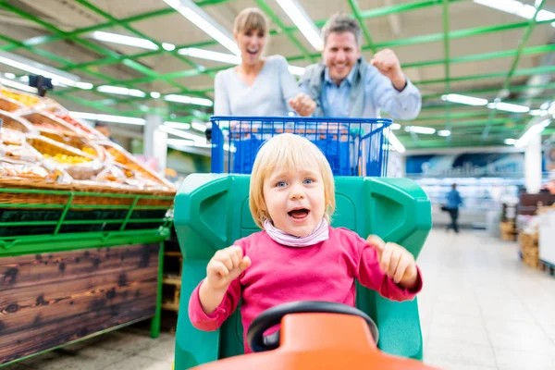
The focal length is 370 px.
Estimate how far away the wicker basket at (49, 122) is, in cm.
246.9
